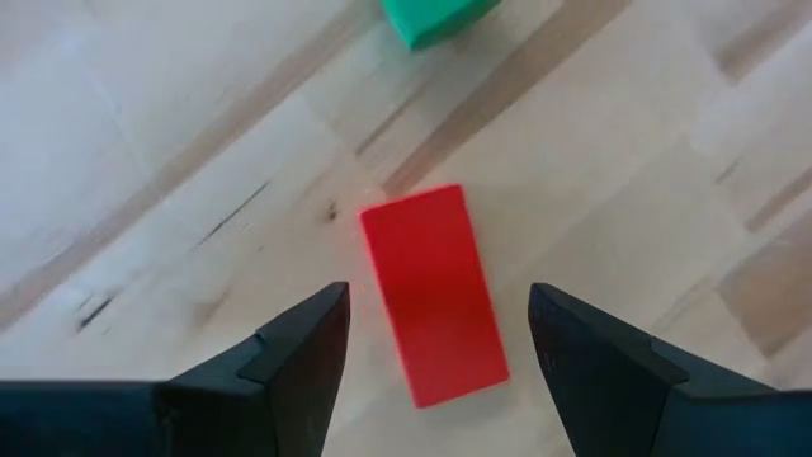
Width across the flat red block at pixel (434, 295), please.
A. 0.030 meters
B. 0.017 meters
A.
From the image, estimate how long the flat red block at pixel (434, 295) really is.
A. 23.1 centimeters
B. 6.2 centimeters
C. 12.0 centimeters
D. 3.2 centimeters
B.
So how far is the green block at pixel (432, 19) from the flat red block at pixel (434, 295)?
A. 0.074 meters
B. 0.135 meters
A.
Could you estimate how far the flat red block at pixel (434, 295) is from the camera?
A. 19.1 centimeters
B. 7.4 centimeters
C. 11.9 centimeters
C.
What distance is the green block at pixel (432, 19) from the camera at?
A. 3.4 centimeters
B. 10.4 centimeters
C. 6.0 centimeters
B.
